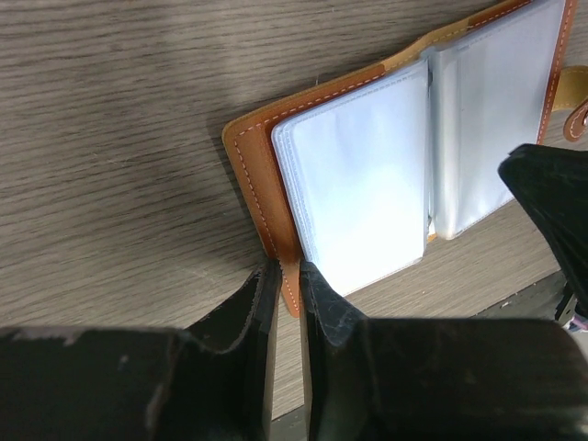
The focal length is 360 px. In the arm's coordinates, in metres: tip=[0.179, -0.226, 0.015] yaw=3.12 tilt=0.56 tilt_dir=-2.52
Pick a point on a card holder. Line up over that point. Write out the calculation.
Card holder: pixel (268, 187)
Where the gripper would land: (281, 260)
Gap right in the image ≈ -0.007 m
Gap up in the image ≈ 0.039 m
Image right, in the arm's axes = (cos(yaw), sin(yaw)) = (cos(3.12), sin(3.12)) = (-1.000, 0.022)
Image up, in the arm's axes = (-sin(yaw), cos(yaw)) = (-0.022, -1.000)
Move = gap right × image right + gap up × image up = -0.007 × (-1.000, 0.022) + 0.039 × (-0.022, -1.000) = (0.006, -0.039) m
Target = tip + move = (0.179, -0.226) + (0.006, -0.039) = (0.185, -0.265) m
Length of the move = √(0.006² + (-0.039)²) = 0.039 m
Lined up already (within 0.02 m)? 0.039 ≥ 0.02, so no
